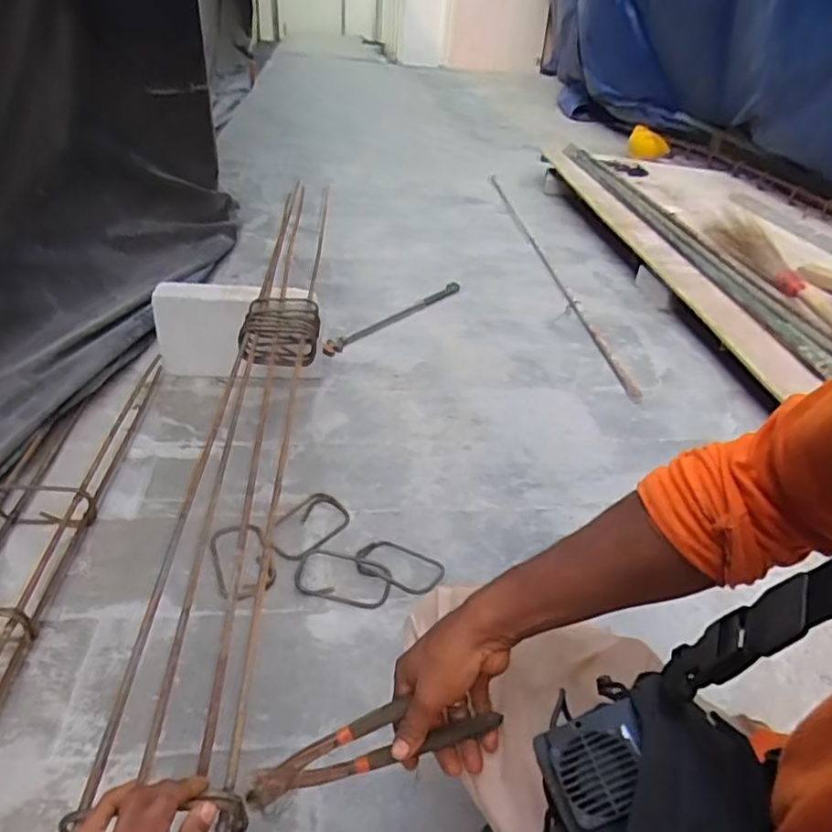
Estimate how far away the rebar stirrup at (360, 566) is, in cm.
97.6
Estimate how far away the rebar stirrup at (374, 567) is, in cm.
99.6
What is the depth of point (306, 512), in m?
1.048
